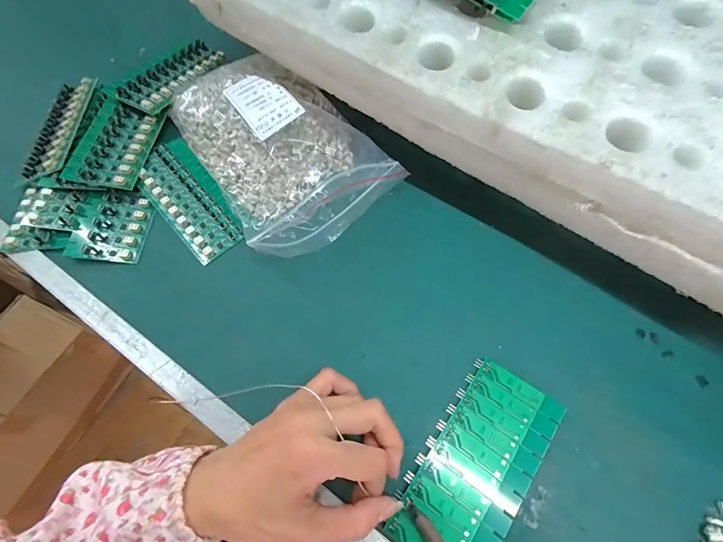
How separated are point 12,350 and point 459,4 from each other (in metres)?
0.903

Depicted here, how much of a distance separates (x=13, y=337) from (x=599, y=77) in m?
0.949

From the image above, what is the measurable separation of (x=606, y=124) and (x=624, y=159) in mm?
28

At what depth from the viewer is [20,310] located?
25.99 inches

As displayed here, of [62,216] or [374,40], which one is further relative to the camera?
[62,216]

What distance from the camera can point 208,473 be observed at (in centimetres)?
21.9

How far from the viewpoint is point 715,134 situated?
21.9 centimetres

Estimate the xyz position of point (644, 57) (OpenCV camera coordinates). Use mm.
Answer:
(195, -147, 245)

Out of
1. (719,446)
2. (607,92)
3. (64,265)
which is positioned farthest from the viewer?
(64,265)

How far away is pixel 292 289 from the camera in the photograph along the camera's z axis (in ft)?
1.037

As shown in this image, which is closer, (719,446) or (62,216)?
(719,446)

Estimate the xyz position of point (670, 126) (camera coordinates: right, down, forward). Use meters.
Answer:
(0.195, -0.092, 0.224)

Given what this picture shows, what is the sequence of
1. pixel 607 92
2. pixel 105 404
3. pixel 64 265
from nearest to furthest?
pixel 607 92
pixel 64 265
pixel 105 404

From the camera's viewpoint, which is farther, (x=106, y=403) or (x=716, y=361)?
(x=106, y=403)

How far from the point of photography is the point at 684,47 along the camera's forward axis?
0.804 feet

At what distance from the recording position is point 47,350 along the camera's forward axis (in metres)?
0.691

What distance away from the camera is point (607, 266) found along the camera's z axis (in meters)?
0.317

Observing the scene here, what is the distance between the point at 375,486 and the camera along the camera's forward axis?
21.5 centimetres

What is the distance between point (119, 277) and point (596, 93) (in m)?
0.406

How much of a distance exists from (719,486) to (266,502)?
1.011 feet

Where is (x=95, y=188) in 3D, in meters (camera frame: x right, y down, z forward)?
(-0.256, -0.079, 0.341)

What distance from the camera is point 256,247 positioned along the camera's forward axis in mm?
284

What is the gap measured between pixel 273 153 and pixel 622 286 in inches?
13.54
